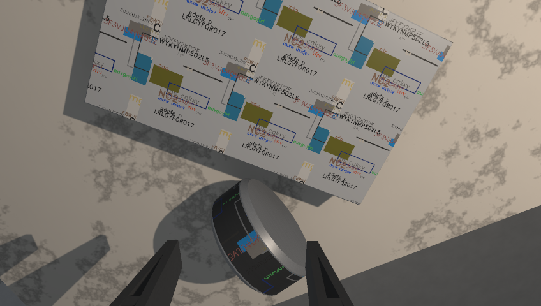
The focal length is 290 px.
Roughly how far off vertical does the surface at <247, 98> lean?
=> approximately 90°
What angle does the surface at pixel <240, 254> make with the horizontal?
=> approximately 24°
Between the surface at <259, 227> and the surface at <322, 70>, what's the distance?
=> approximately 11 cm
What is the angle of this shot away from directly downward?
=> approximately 19°
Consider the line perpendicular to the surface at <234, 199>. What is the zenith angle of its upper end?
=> approximately 71°
